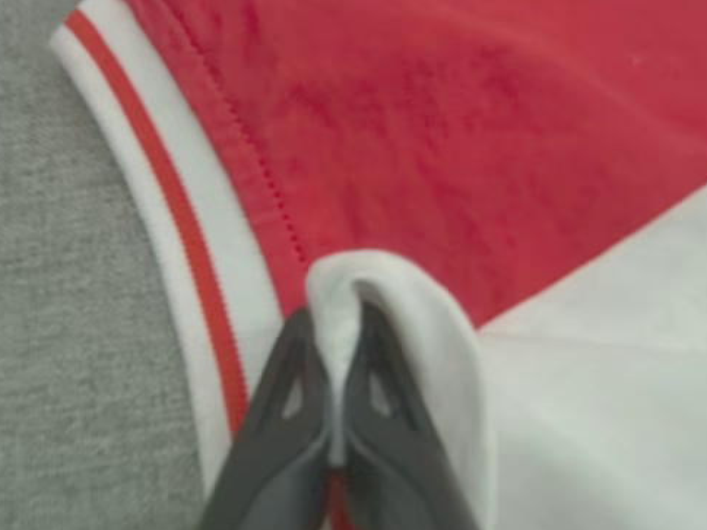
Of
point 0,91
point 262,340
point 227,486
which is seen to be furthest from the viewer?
point 0,91

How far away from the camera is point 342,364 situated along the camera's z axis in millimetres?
88

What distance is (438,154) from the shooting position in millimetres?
112

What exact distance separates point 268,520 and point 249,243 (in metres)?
0.046

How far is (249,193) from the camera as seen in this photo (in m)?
0.107

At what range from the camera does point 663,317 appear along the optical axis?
0.104m

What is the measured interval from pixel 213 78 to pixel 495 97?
0.149 ft

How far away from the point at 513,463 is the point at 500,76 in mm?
61

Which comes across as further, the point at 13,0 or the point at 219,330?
the point at 13,0

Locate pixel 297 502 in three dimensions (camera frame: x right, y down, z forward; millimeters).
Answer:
(-6, 24, 72)

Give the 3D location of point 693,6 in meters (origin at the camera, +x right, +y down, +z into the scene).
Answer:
(0.063, -0.048, 0.136)

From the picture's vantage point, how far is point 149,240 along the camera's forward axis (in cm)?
10.4

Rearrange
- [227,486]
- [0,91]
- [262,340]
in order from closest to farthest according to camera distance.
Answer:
[227,486] → [262,340] → [0,91]

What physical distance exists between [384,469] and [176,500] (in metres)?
0.029

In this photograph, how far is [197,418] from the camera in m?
0.091

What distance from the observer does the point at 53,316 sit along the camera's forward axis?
0.097 m

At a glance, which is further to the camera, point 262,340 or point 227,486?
point 262,340

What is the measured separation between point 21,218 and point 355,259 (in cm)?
5.1

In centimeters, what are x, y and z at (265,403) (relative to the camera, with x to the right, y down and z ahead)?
(-1.0, 1.6, 8.3)

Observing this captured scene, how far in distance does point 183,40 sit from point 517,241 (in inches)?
2.50

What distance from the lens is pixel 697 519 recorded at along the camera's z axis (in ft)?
0.296

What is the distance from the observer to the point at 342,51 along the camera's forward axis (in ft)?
0.381

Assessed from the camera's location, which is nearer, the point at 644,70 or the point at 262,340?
the point at 262,340
